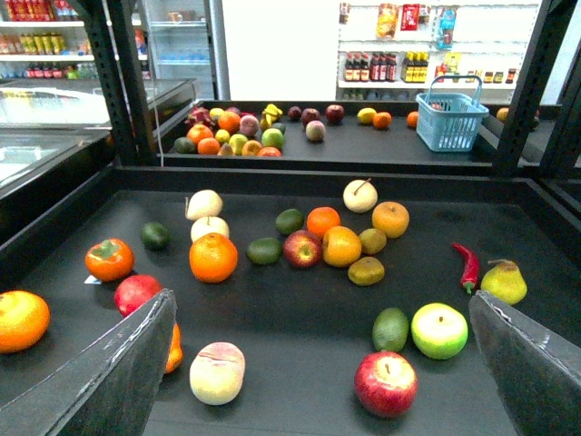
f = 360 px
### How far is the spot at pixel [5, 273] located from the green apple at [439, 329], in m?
0.808 m

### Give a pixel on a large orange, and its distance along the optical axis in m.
[213, 258], 0.694 m

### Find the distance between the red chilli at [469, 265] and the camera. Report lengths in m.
0.758 m

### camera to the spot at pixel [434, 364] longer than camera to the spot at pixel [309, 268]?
no

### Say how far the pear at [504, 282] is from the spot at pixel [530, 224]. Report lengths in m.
0.356 m

